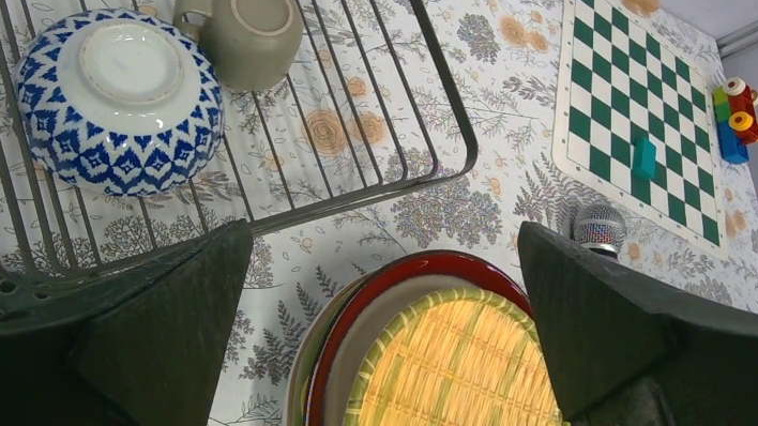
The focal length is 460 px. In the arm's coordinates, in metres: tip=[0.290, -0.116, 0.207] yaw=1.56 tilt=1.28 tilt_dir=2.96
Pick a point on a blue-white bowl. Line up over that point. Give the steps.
Blue-white bowl: pixel (119, 91)
Spot straight below the gripper: (242, 293)
Error right in the picture ≈ -0.091 m
Error up in the picture ≈ 0.087 m
Picture right, in the arm's axes = (cos(yaw), sin(yaw)) = (cos(1.56), sin(1.56)) = (0.011, 1.000)
Picture up, in the arm's axes = (-sin(yaw), cos(yaw)) = (-1.000, 0.011)
Move = error right × picture right + error up × picture up = -0.091 × (0.011, 1.000) + 0.087 × (-1.000, 0.011) = (-0.088, -0.090) m
Goal = tip + move = (0.290, -0.116) + (-0.088, -0.090) = (0.202, -0.206) m
Distance to move = √((-0.088)² + (-0.090)²) = 0.126 m
Lined up before the move (within 0.02 m)? 0.126 ≥ 0.02, so no
